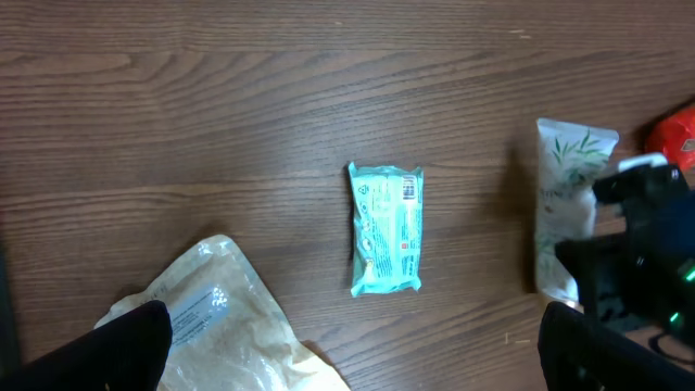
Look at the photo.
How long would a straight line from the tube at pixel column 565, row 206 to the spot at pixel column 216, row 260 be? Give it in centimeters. Just about 33.7cm.
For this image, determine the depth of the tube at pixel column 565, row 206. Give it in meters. Depth: 0.340m.
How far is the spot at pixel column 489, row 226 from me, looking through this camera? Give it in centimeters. About 40.1cm.
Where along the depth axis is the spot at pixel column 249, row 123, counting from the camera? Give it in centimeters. I'd say 34.4cm.
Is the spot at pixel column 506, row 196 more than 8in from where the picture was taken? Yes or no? yes
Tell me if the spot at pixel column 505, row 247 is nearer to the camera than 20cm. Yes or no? no
